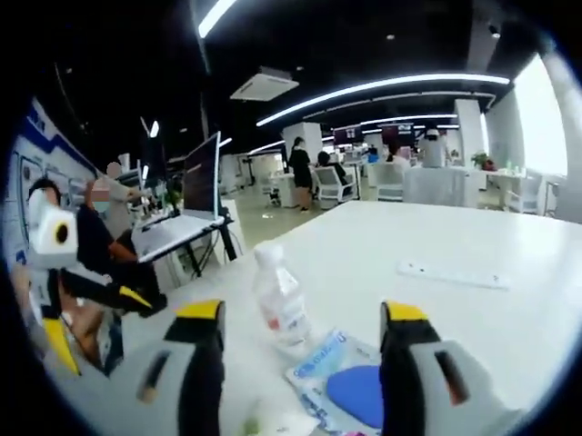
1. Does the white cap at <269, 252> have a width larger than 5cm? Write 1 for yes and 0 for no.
0
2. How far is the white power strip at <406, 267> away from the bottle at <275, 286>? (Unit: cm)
33.5cm
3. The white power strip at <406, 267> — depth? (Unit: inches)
15.2in
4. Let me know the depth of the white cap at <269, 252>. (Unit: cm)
20.0cm
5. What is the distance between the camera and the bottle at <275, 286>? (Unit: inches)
8.0in
